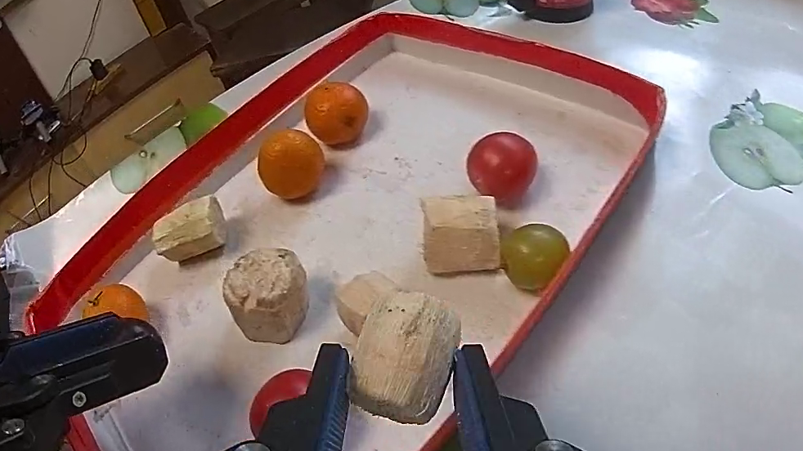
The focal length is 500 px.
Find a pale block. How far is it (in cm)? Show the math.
Location: (459, 240)
Edges: (422, 236), (498, 232)
Size in pixels = sqrt((498 - 422)^2 + (236 - 232)^2) = 76 px
Real size ≈ 2.9 cm
Depth = focal length * real size / size in pixels = 500 * 2.9 / 76 = 19.1 cm
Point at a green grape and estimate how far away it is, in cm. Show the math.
Location: (536, 252)
Edges: (511, 280), (551, 227)
Size in pixels = sqrt((551 - 511)^2 + (280 - 227)^2) = 66 px
Real size ≈ 2.6 cm
Depth = focal length * real size / size in pixels = 500 * 2.6 / 66 = 19.7 cm
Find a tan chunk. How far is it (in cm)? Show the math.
Location: (409, 340)
Edges: (385, 416), (423, 294)
Size in pixels = sqrt((423 - 385)^2 + (416 - 294)^2) = 128 px
Real size ≈ 3.1 cm
Depth = focal length * real size / size in pixels = 500 * 3.1 / 128 = 12.1 cm
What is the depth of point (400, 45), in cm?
33.3
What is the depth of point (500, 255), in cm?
19.8
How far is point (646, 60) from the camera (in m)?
0.290
